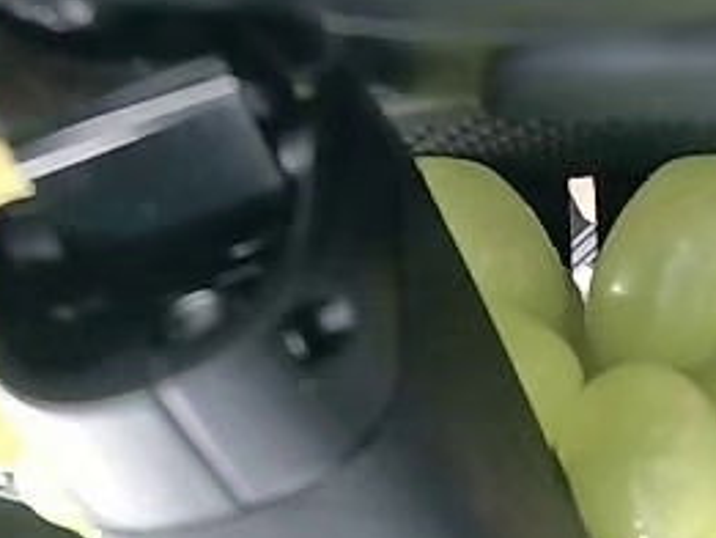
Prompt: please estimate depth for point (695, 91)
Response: Approximately 60 mm.

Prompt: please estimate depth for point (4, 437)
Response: Approximately 106 mm.

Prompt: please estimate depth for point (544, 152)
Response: Approximately 92 mm.

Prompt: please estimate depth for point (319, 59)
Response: Approximately 57 mm.

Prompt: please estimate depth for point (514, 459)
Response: Approximately 65 mm.

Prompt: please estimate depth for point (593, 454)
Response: Approximately 89 mm.

